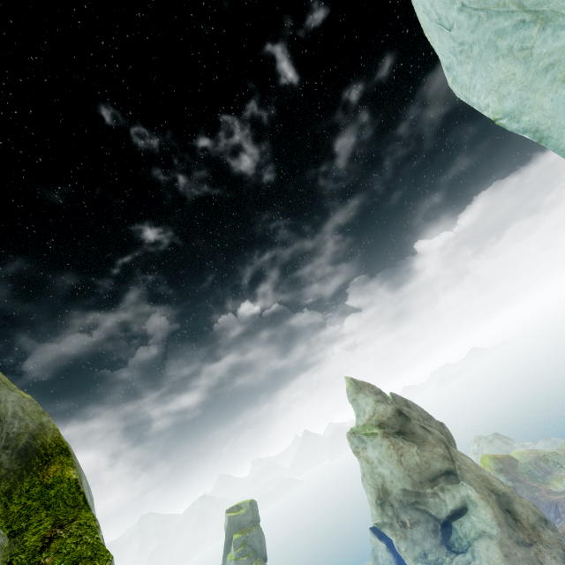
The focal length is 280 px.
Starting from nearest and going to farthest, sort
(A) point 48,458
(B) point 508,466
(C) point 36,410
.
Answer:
(A) point 48,458 → (C) point 36,410 → (B) point 508,466

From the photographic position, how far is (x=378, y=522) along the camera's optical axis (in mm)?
35125

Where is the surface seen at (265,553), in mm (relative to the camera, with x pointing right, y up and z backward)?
(-3334, -52410, -54719)

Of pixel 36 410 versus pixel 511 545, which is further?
pixel 511 545

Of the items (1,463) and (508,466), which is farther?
(508,466)

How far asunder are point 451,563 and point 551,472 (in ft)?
115

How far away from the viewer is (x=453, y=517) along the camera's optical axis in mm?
31906

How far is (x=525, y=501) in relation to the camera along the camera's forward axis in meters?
31.2

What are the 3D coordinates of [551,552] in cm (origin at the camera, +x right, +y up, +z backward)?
(2586, -2594, -2717)

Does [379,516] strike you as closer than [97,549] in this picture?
No

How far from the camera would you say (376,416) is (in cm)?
4012

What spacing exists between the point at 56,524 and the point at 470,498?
43365mm

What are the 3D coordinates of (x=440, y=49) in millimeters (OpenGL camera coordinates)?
(991, 1455, -1767)

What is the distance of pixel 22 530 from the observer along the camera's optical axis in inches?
60.6

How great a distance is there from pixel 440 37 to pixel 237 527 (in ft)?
247

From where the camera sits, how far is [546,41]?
1271 mm

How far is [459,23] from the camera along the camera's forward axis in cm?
152

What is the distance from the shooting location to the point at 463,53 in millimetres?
1640

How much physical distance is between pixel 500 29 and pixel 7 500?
3.81 m

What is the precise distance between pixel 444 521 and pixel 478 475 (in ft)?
21.5

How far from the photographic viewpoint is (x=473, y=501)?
30984 millimetres

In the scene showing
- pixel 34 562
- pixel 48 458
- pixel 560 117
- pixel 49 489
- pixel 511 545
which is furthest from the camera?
pixel 511 545

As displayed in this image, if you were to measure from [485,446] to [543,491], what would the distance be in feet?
80.8
